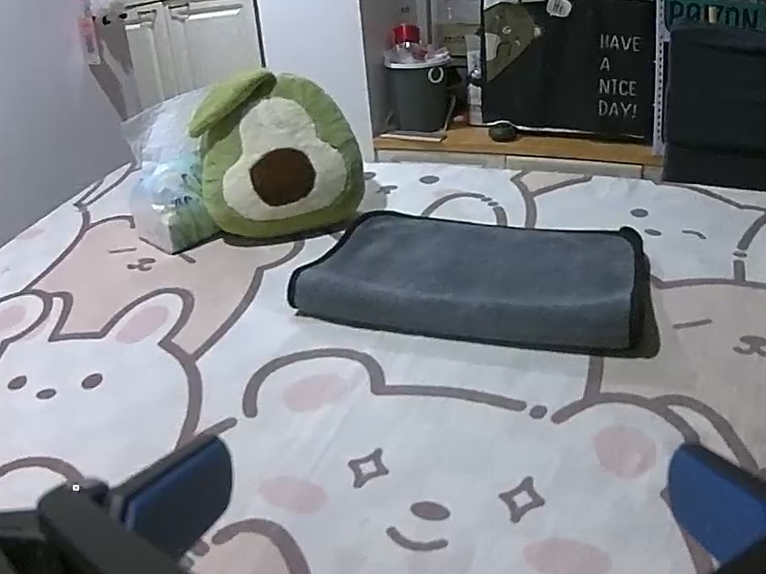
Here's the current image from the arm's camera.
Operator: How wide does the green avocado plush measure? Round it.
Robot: 17 centimeters
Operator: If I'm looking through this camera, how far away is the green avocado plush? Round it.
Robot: 69 centimeters
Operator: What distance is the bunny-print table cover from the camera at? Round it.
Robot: 42 centimeters
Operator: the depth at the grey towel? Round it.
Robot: 61 centimeters
